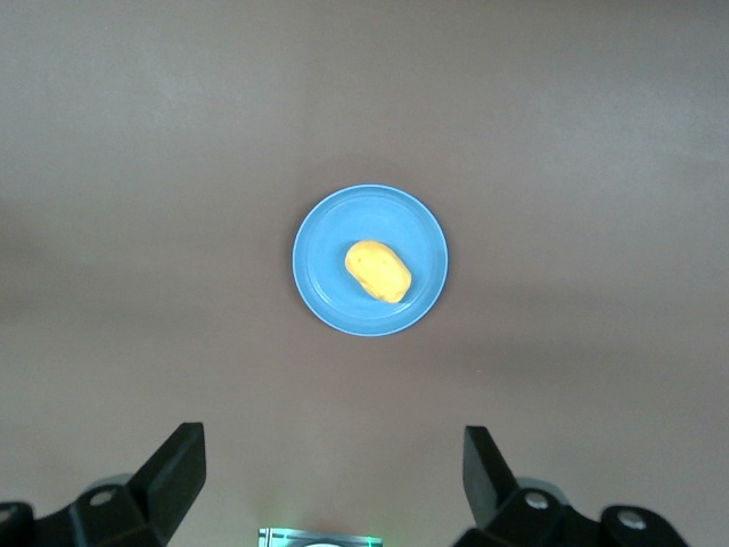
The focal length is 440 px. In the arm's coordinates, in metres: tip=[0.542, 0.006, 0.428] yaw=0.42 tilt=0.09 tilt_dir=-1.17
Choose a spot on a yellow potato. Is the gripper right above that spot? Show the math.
Yellow potato: pixel (373, 262)
Going straight down, the gripper lands at: (355, 258)
Error right in the picture ≈ 0.021 m
Error up in the picture ≈ -0.004 m
Picture right, in the arm's axes = (cos(yaw), sin(yaw)) = (cos(0.42), sin(0.42)) = (0.913, 0.408)
Picture up, in the arm's axes = (-sin(yaw), cos(yaw)) = (-0.408, 0.913)
Move = error right · picture right + error up · picture up = 0.021 · (0.913, 0.408) + (-0.004) · (-0.408, 0.913) = (0.021, 0.005) m
Goal = tip + move = (0.542, 0.006) + (0.021, 0.005) = (0.563, 0.011) m
Distance to move = √(0.021² + 0.005²) = 0.022 m
Lined up (within 0.02 m)? 0.022 ≥ 0.02, so no
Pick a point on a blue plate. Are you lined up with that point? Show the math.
Blue plate: pixel (366, 211)
Going straight down, the gripper lands at: (355, 258)
Error right in the picture ≈ 0.014 m
Error up in the picture ≈ 0.055 m
Picture right, in the arm's axes = (cos(yaw), sin(yaw)) = (cos(0.42), sin(0.42)) = (0.913, 0.408)
Picture up, in the arm's axes = (-sin(yaw), cos(yaw)) = (-0.408, 0.913)
Move = error right · picture right + error up · picture up = 0.014 · (0.913, 0.408) + 0.055 · (-0.408, 0.913) = (-0.010, 0.056) m
Goal = tip + move = (0.542, 0.006) + (-0.010, 0.056) = (0.532, 0.062) m
Distance to move = √((-0.010)² + 0.056²) = 0.057 m
Lined up (within 0.02 m)? 0.057 ≥ 0.02, so no
